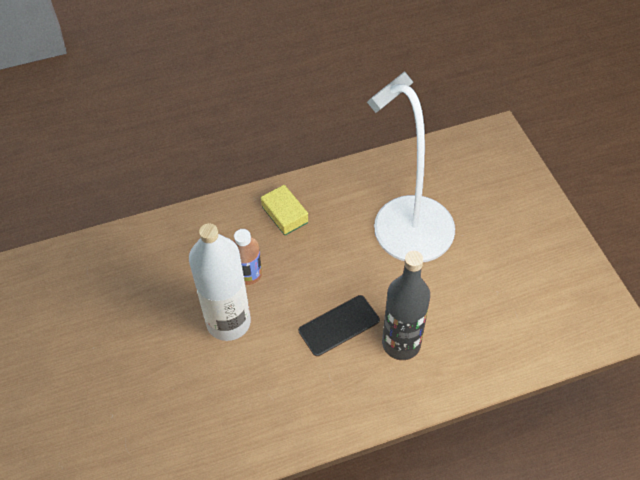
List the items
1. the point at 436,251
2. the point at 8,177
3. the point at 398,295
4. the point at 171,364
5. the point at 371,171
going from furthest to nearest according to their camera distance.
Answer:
the point at 8,177
the point at 371,171
the point at 436,251
the point at 171,364
the point at 398,295

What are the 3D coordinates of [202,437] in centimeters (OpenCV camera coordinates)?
(-21.3, 35.8, 148.3)

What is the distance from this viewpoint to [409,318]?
1.43m

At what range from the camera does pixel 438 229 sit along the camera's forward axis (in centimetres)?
171.3

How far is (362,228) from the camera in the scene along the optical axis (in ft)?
5.71

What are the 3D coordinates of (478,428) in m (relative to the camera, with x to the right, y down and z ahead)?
(0.426, 0.506, 2.194)

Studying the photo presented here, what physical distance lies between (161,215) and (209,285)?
0.40 m

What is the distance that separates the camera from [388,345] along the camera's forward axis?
5.054 feet

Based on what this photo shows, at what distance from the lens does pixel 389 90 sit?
1.47 m

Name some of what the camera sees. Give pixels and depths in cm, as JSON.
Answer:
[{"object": "sponge", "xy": [284, 210], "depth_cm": 172.3}, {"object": "phone", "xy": [338, 325], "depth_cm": 159.9}]

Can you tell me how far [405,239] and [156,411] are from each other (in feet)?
1.99

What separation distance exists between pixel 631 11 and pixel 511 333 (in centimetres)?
203.0

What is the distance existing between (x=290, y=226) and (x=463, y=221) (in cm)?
37.0

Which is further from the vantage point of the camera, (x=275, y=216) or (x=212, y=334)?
(x=275, y=216)

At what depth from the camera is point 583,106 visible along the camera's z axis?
9.348 feet

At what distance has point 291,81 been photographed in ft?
9.64

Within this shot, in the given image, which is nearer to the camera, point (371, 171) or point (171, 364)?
point (171, 364)

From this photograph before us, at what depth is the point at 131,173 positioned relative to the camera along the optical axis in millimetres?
2709
